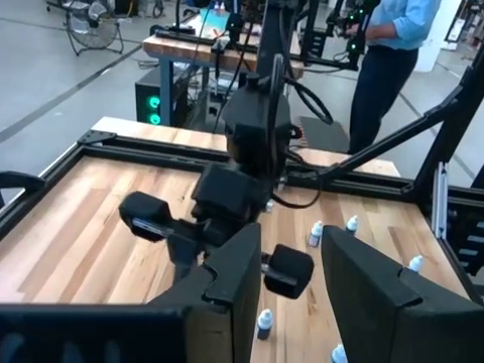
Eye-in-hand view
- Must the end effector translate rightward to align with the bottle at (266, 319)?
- No
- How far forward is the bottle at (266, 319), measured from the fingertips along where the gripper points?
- The bottle at (266, 319): 222 millimeters.
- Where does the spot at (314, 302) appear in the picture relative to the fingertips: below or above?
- The spot at (314, 302) appears below the fingertips in the picture.
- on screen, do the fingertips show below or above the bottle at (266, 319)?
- In the picture, the fingertips are above the bottle at (266, 319).
